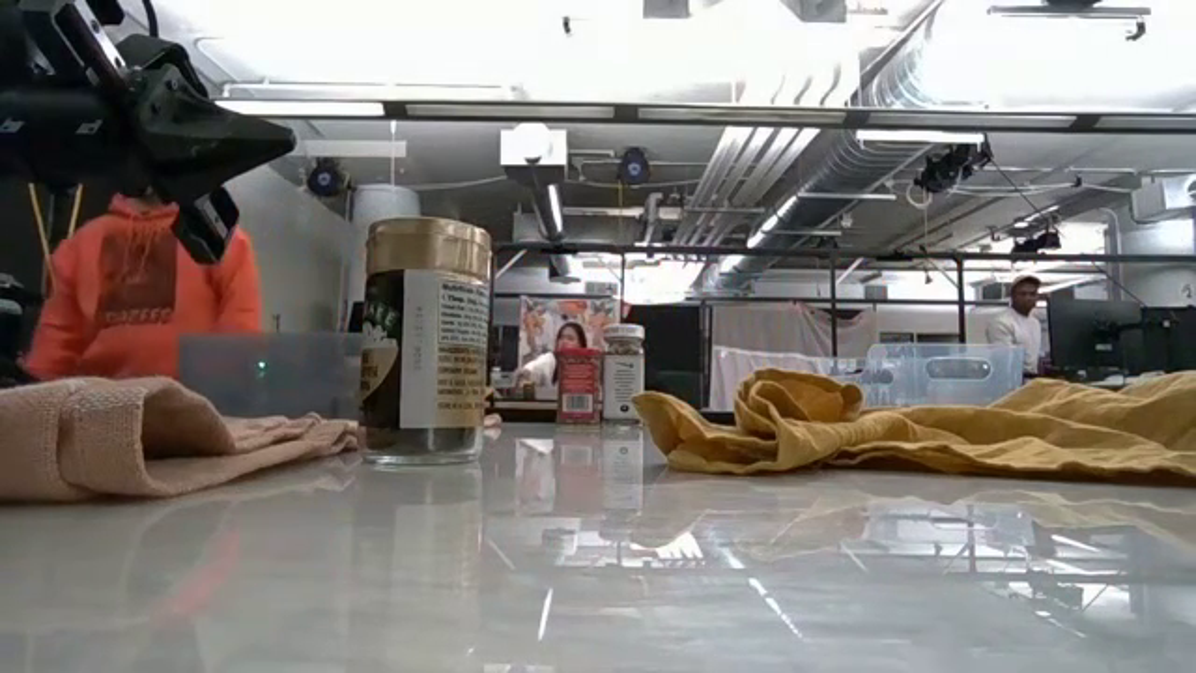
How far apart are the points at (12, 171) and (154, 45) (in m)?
0.11
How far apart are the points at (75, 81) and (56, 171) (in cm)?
7.9
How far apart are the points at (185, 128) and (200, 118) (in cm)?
1.7
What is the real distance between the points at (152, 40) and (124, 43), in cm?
1.6
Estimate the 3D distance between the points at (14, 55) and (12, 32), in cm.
1.3
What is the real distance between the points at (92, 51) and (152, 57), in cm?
6.8
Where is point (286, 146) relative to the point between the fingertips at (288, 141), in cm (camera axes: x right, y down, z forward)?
0.0, 0.4, -0.3
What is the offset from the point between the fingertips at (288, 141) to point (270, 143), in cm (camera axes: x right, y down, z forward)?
-0.7, 0.4, -0.9
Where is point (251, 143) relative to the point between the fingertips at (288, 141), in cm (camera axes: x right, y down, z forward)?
-1.6, 0.5, -1.3
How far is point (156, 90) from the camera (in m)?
0.35
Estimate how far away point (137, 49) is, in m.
0.39
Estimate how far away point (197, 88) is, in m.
0.43
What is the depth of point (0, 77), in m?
0.38
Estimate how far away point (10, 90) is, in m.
0.35
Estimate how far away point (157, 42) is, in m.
0.40
